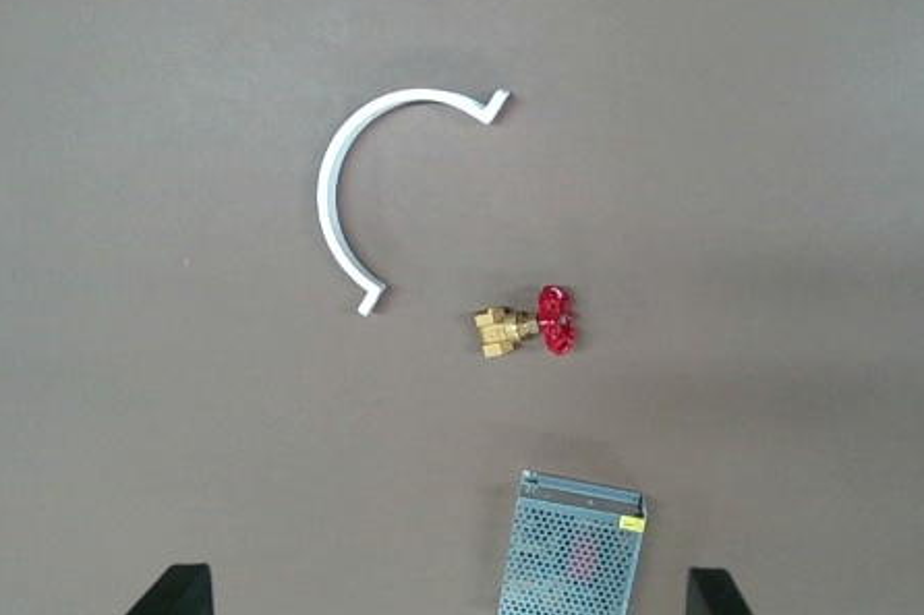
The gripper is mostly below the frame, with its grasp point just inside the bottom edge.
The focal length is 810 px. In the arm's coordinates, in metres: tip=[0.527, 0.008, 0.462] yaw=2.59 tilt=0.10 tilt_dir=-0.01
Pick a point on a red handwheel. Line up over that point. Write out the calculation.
Red handwheel: pixel (556, 301)
Spot straight below the gripper: (538, 310)
Error right in the picture: about 0.013 m
Error up in the picture: about 0.007 m
Picture right, in the arm's axes = (cos(yaw), sin(yaw)) = (cos(2.59), sin(2.59)) = (-0.852, 0.524)
Picture up, in the arm's axes = (-sin(yaw), cos(yaw)) = (-0.524, -0.852)
Move = error right * picture right + error up * picture up = 0.013 * (-0.852, 0.524) + 0.007 * (-0.524, -0.852) = (-0.015, 0.001) m
New position = tip + move = (0.527, 0.008) + (-0.015, 0.001) = (0.512, 0.009) m
Length of the move = sqrt((-0.015)^2 + 0.001^2) = 0.015 m
Lined up to begin with (within 0.02 m)? 0.015 < 0.02, so yes
